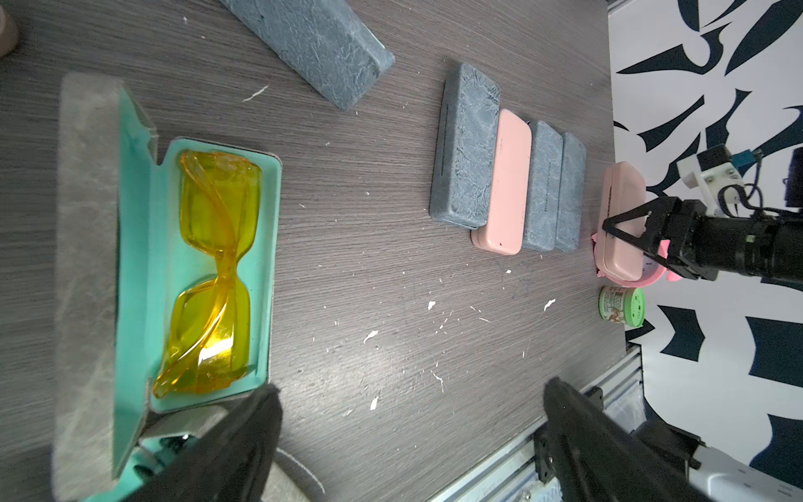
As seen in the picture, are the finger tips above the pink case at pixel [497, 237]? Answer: No
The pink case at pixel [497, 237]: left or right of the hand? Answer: Right
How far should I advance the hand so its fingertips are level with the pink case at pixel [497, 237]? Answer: 0.233 meters
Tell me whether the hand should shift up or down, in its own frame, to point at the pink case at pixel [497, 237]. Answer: Down
